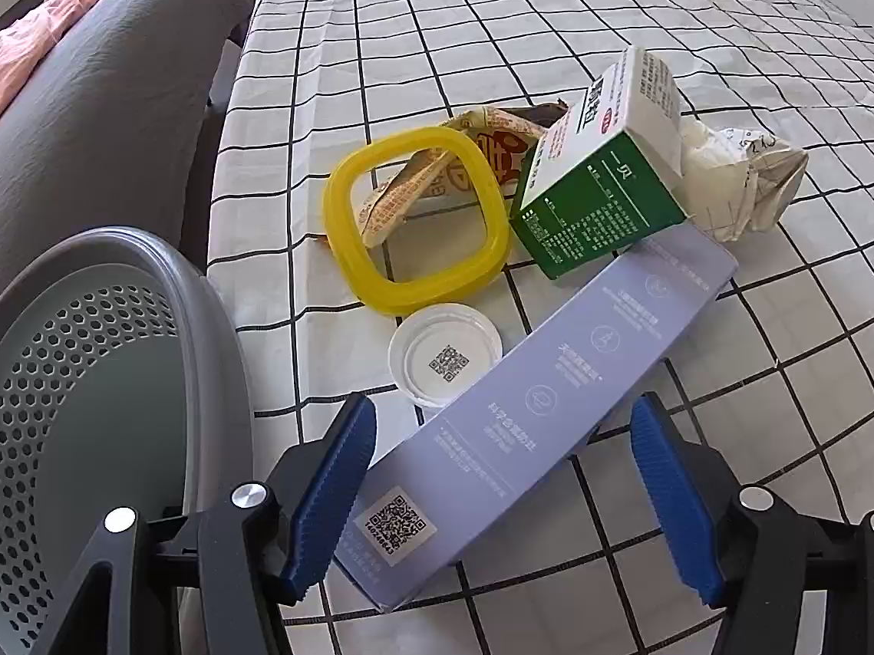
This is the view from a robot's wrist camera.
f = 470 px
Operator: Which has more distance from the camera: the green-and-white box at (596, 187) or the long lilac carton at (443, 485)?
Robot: green-and-white box
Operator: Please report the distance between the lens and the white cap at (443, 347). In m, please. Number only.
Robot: 0.176
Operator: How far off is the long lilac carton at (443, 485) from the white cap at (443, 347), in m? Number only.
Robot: 0.074
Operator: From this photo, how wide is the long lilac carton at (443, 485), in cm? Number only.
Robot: 3.0
